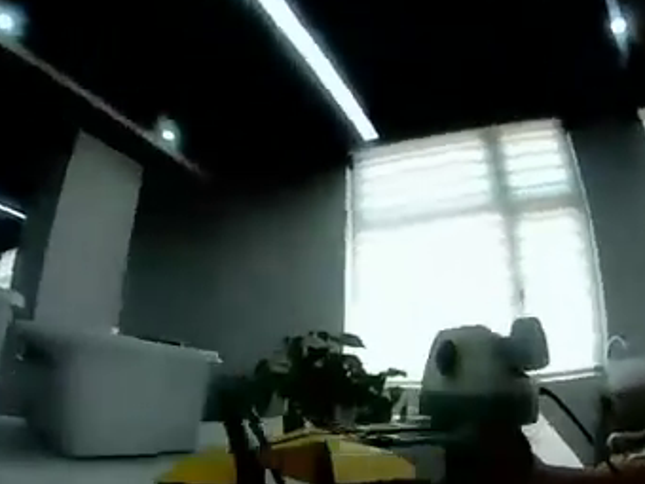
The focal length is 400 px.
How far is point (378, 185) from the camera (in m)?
2.94
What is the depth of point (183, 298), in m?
3.54
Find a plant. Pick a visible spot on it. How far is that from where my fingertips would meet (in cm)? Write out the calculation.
Where the fingertips would meet: pixel (285, 402), depth ≈ 12.4 cm
Plant: pixel (313, 374), depth ≈ 96.8 cm
Ahead = object depth - fingertip depth = 96.8 - 12.4 = 84.4 cm
Right of the fingertips ≈ 5.4 cm
Down from the fingertips ≈ 26.6 cm
Total distance = √(ahead² + right² + down²) = √(84.4² + 5.4² + 26.6²) = 88.7 cm
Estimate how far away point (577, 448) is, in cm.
160.7
